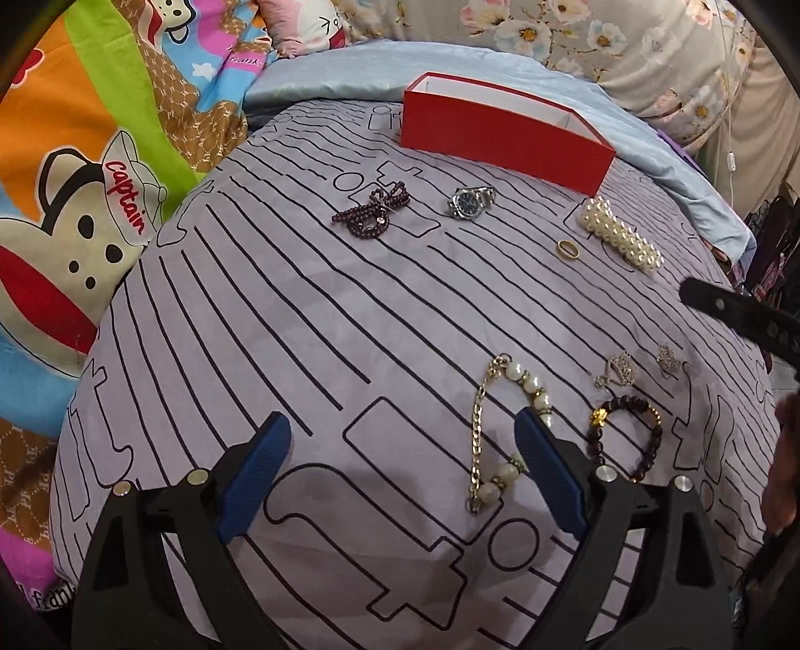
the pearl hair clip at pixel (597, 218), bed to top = 0.027 metres
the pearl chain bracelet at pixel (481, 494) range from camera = 0.115 metres
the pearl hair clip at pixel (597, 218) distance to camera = 0.224 metres
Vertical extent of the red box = 0.066 metres
